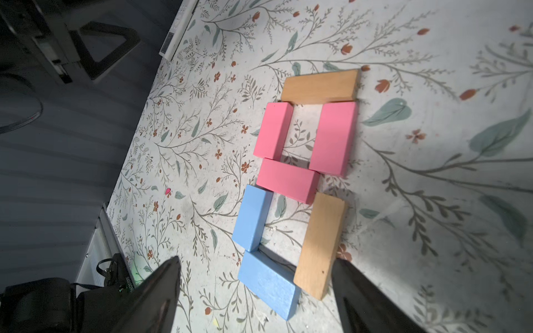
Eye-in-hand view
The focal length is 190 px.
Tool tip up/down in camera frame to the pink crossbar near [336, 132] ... up
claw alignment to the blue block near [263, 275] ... 0.4 centimetres to the right, 7.9 centimetres down
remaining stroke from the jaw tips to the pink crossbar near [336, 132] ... 9.5 centimetres
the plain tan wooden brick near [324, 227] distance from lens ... 15.3 centimetres
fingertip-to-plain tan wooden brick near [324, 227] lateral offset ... 5.4 centimetres to the right
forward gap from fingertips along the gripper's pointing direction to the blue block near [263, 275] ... 5.1 centimetres
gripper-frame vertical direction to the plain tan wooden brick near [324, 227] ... down
